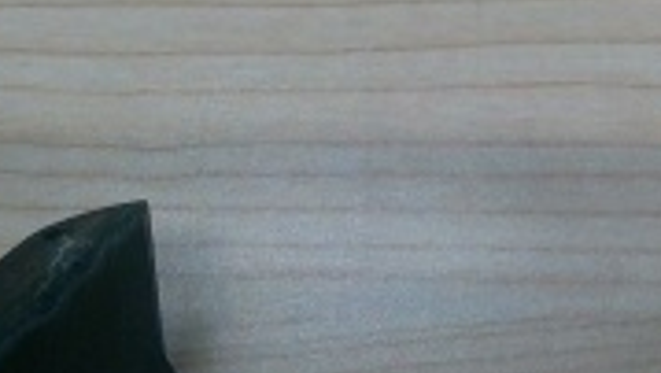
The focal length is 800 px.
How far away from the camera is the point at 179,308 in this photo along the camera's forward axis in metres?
0.106

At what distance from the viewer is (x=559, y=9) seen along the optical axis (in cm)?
12.3

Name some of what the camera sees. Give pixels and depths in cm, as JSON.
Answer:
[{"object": "tabletop", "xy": [481, 57], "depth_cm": 12.0}]

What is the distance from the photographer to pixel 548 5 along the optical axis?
0.123m

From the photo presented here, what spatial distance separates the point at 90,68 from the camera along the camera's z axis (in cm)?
12.6

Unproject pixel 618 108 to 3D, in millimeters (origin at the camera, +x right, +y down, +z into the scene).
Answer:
(42, -11, 113)

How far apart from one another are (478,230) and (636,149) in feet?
0.086

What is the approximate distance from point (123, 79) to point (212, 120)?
16 millimetres

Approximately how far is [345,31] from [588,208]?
46 mm

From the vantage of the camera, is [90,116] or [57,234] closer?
[57,234]

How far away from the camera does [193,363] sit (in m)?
0.102

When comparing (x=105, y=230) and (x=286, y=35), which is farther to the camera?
(x=286, y=35)

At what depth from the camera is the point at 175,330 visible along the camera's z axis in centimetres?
10.5

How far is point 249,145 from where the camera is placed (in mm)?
117

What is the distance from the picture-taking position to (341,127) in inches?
4.59

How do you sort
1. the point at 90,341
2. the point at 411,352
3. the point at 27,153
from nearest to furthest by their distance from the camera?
the point at 90,341, the point at 411,352, the point at 27,153

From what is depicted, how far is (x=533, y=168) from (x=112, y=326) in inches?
2.37

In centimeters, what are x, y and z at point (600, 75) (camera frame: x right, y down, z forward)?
(4.0, -1.7, 11.6)
